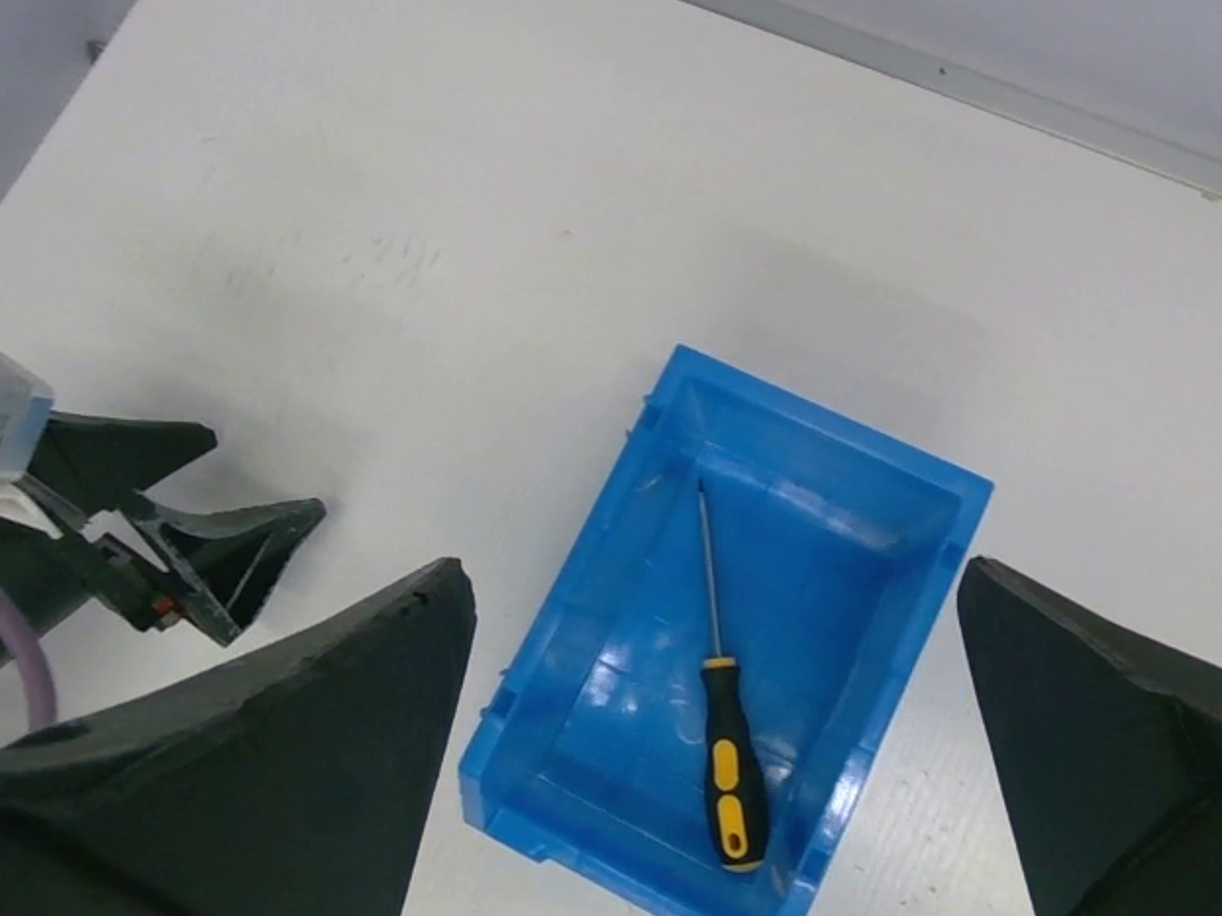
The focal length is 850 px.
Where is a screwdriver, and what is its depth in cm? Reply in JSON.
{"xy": [738, 803], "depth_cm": 41.5}
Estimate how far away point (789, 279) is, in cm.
50.3
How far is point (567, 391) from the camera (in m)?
0.494
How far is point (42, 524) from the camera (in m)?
0.338
